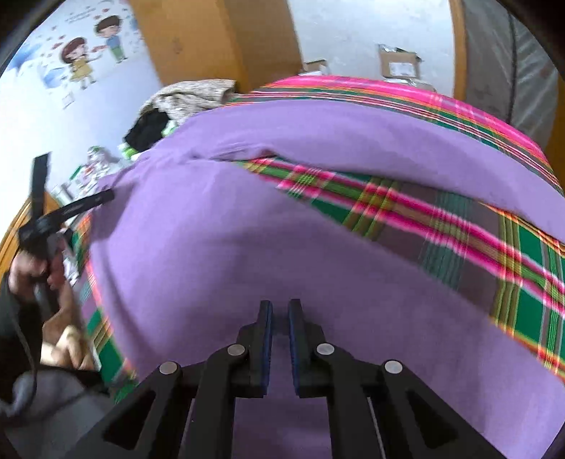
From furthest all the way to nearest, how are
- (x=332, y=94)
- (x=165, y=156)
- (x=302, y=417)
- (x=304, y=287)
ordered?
(x=332, y=94)
(x=165, y=156)
(x=304, y=287)
(x=302, y=417)

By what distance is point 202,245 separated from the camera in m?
0.17

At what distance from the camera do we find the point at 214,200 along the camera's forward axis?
20.3 cm

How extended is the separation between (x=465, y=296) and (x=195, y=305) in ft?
0.60

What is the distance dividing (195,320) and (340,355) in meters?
0.10

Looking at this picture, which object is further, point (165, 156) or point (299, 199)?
point (165, 156)

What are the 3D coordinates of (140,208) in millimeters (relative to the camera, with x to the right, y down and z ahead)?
(-181, -30, 240)

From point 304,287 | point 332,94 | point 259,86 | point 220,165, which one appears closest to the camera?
point 304,287

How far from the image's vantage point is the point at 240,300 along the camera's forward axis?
13.2cm

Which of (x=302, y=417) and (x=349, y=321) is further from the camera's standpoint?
(x=349, y=321)

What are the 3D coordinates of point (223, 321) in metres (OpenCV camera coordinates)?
(-0.037, 0.057, 0.125)

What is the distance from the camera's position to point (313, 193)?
0.19 meters

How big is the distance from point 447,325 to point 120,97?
5.900 ft

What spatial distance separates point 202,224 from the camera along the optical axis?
18.6 centimetres

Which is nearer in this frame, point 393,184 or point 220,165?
point 393,184

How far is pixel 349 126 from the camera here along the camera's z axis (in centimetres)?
25.3

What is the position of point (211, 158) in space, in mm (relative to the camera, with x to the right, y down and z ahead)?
(-89, -92, 261)

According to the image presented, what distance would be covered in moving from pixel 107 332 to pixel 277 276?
166 mm

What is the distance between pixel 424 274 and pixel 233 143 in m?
0.26

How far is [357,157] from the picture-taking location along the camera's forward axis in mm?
206

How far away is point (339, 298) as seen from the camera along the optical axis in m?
0.12

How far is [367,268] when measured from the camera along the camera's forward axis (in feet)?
0.41

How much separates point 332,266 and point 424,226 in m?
0.08
